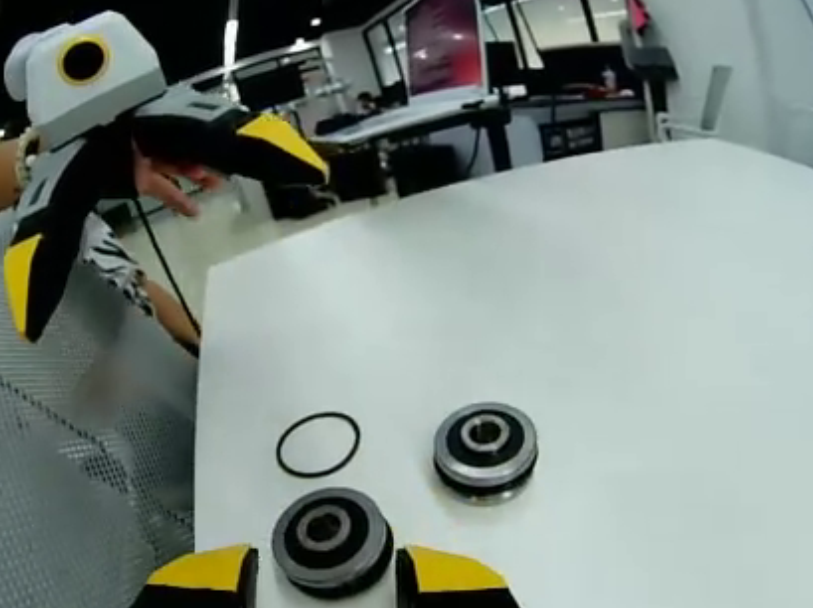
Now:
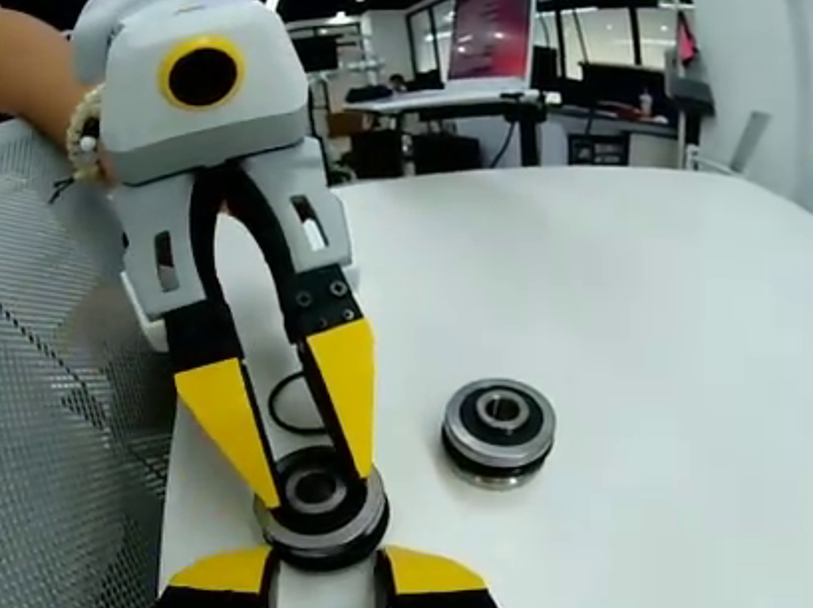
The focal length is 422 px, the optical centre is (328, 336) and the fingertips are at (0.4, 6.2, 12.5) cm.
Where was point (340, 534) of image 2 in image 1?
[350, 565]
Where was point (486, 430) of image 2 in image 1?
[471, 454]
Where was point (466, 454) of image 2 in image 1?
[456, 478]
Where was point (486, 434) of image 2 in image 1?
[472, 458]
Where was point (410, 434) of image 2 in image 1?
[405, 466]
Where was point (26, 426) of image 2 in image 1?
[61, 501]
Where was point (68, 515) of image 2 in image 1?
[109, 577]
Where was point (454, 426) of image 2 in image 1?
[442, 454]
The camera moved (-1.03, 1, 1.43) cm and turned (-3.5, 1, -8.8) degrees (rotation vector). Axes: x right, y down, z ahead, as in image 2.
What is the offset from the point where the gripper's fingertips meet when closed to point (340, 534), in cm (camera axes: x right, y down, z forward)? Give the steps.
Same point in image 1: (350, 565)
Lens distortion: too large to triangulate
Depth by eye ≈ 11.4 cm
Right of the camera ≈ 0.4 cm
Down from the camera ≈ 5.8 cm
From the fingertips = (right, down, depth) − fingertips = (0.4, 5.8, 11.4) − (0.4, 6.2, 12.5) = (0.0, -0.4, -1.1) cm
Between the fingers? yes
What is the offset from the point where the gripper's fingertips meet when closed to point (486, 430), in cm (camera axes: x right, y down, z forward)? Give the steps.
Same point in image 1: (471, 454)
Lens distortion: small
Without the rotation = (471, 454) rotated by (3.5, -1, 8.8) degrees = (443, 446)
Disparity in x = 443 − 486 = -43 px
Pixels from centre = 443 − 328 = 115 px
Depth = (focal length × move right − pixels from centre × move ahead) ÷ disparity = (422 × (-1.03) − 115 × 1.43) ÷ (-43) = (-434.66 − 164.45) ÷ (-43) = -599.11 ÷ (-43) = 13.9 cm
Right of the camera ≈ 5.6 cm
Down from the camera ≈ 3.3 cm
From the fingertips = (right, down, depth) − fingertips = (5.6, 3.3, 13.9) − (0.4, 6.2, 12.5) = (5.2, -2.9, 1.4) cm
Between the fingers? no
